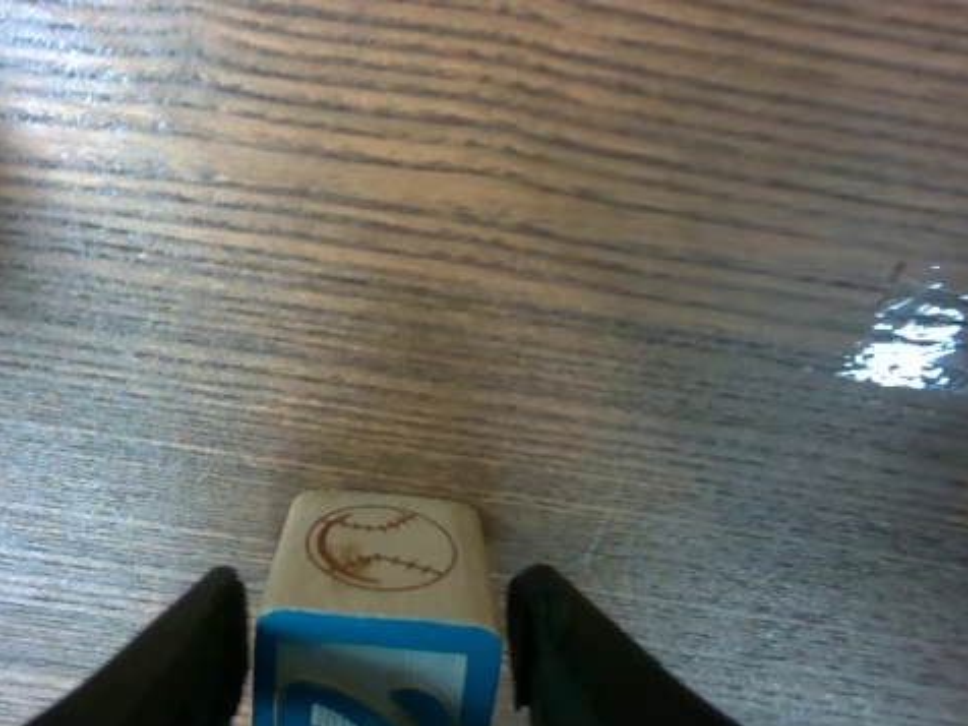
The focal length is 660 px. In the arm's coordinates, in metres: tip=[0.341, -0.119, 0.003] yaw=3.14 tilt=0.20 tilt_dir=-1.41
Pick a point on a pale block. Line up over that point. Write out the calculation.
Pale block: at (379, 649)
Where the gripper would land: (381, 601)
Offset right in the image ~ 0.000 m
Offset up in the image ~ 0.005 m (as if seen from straight overhead; perspective puts the point's pixel below the landing spot)
Image right, in the arm's axes = (cos(yaw), sin(yaw)) = (cos(3.14), sin(3.14)) = (-1.000, 0.002)
Image up, in the arm's axes = (-sin(yaw), cos(yaw)) = (-0.002, -1.000)
Move = offset right * image right + offset up * image up = 0.000 * (-1.000, 0.002) + 0.005 * (-0.002, -1.000) = (0.000, -0.005) m
Goal = tip + move = (0.341, -0.119) + (0.000, -0.005) = (0.341, -0.124) m
Length of the move = sqrt(0.000**2 + (-0.005)**2) = 0.005 m
Lined up before the move (within 0.02 m)? 0.005 < 0.02, so yes
